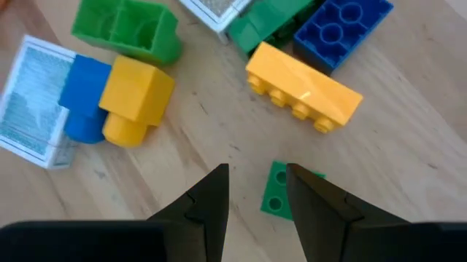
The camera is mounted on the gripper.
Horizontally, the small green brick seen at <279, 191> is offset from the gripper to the right.
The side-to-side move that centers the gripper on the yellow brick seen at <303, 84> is 2.7 centimetres right.
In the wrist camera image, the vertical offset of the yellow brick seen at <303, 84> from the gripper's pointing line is 3.5 centimetres up.
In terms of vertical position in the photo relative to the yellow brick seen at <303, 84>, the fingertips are further down.
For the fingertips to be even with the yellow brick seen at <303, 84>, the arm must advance 3.5 centimetres.
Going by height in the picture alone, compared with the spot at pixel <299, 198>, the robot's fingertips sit higher.
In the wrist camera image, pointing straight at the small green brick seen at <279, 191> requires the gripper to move down.
